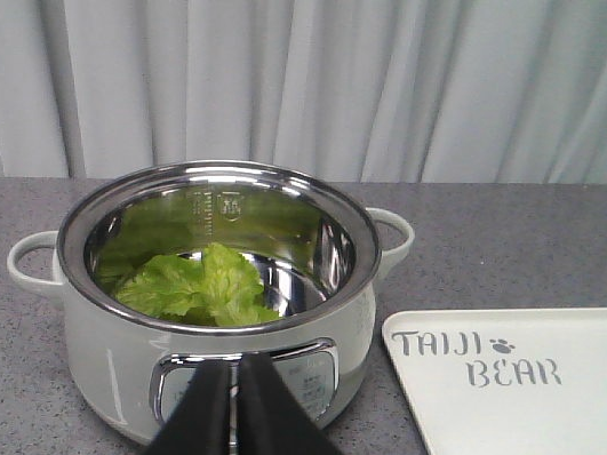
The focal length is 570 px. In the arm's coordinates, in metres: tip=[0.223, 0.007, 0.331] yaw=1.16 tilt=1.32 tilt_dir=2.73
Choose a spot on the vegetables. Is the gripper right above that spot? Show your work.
Vegetables: at (201, 287)
Spot straight below the gripper: below the image
Gap right in the image ~ -0.015 m
Gap up in the image ~ 0.287 m
Image right, in the arm's axes = (cos(yaw), sin(yaw)) = (cos(1.16), sin(1.16)) = (0.399, 0.917)
Image up, in the arm's axes = (-sin(yaw), cos(yaw)) = (-0.917, 0.399)
Move = gap right * image right + gap up * image up = -0.015 * (0.399, 0.917) + 0.287 * (-0.917, 0.399) = (-0.269, 0.101) m
Target = tip + move = (0.223, 0.007) + (-0.269, 0.101) = (-0.046, 0.108) m
Distance to move = sqrt((-0.269)**2 + 0.101**2) = 0.287 m
Lined up (within 0.02 m)? 0.287 >= 0.02, so no
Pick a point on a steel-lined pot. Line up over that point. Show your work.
Steel-lined pot: at (111, 354)
Spot straight below the gripper: below the image
Gap right in the image ~ -0.068 m
Gap up in the image ~ 0.172 m
Image right, in the arm's axes = (cos(yaw), sin(yaw)) = (cos(1.16), sin(1.16)) = (0.399, 0.917)
Image up, in the arm's axes = (-sin(yaw), cos(yaw)) = (-0.917, 0.399)
Move = gap right * image right + gap up * image up = -0.068 * (0.399, 0.917) + 0.172 * (-0.917, 0.399) = (-0.185, 0.006) m
Target = tip + move = (0.223, 0.007) + (-0.185, 0.006) = (0.038, 0.013) m
Distance to move = sqrt((-0.185)**2 + 0.006**2) = 0.185 m
Already lined up (within 0.02 m)? 0.185 >= 0.02, so no
